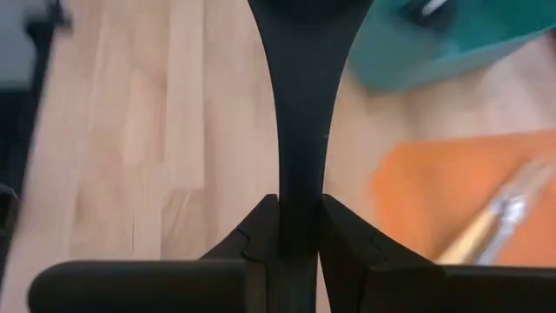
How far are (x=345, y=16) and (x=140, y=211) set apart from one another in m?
0.286

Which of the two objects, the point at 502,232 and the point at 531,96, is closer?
the point at 502,232

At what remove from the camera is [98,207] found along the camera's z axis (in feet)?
0.963

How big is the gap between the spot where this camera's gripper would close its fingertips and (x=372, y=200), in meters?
0.226

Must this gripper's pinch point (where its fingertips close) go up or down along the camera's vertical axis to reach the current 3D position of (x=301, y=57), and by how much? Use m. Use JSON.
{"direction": "up", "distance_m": 0.048}

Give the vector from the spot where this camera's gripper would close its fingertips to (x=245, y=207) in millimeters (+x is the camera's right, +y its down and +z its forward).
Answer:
(-43, 35, 193)

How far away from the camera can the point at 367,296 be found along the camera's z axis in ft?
0.197

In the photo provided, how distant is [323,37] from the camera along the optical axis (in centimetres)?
8.1

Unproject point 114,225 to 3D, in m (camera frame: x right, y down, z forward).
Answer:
(-0.167, 0.070, 0.288)

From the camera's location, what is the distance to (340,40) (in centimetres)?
8.1

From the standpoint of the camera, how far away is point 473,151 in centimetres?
33.7

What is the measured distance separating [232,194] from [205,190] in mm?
30

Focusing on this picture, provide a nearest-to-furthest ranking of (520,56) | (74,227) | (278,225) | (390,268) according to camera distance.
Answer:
1. (390,268)
2. (278,225)
3. (74,227)
4. (520,56)

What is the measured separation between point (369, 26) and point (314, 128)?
0.261m

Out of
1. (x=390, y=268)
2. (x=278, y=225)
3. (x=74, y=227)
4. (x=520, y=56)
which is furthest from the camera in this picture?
(x=520, y=56)

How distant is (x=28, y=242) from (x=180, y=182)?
15.8 cm

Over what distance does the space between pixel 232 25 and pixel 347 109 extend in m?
0.192

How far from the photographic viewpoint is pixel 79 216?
290 millimetres

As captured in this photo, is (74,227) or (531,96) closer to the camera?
(74,227)

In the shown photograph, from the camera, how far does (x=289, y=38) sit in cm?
8.1

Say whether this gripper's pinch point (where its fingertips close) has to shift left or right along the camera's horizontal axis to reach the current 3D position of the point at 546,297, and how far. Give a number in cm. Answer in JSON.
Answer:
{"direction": "right", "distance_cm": 2.2}

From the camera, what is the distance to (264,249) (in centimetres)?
6.3

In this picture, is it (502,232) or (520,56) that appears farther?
(520,56)

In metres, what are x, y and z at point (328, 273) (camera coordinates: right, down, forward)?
(0.017, 0.036, 0.087)

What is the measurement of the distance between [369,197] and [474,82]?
0.223 m

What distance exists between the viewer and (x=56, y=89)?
33.5 cm

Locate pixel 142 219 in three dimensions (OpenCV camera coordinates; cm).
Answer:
(-13.9, 6.4, 29.2)
